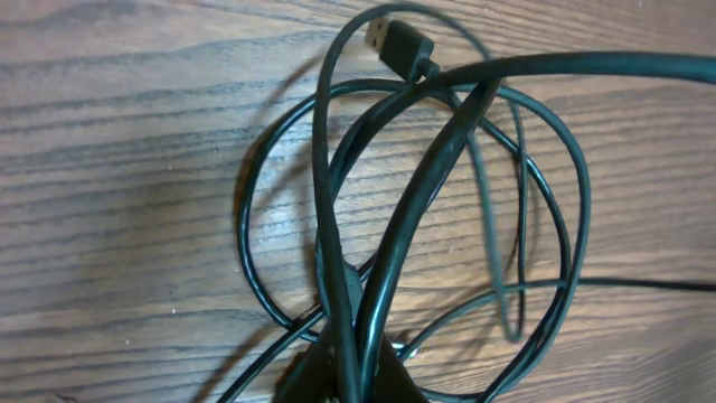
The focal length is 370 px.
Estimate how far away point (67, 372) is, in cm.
13.6
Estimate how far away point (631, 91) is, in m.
0.244
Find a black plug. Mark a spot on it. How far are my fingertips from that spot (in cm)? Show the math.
Where the fingertips would meet: pixel (355, 331), depth ≈ 9.5 cm
Black plug: pixel (404, 46), depth ≈ 16.8 cm
Forward = object depth - fingertip depth = 16.8 - 9.5 = 7.3 cm
Right of the fingertips ≈ 2.2 cm
Down from the fingertips ≈ -10.6 cm
Distance = sqrt(forward^2 + right^2 + down^2) = sqrt(7.3^2 + 2.2^2 + (-10.6)^2) = 13.1 cm
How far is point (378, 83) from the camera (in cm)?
17.5
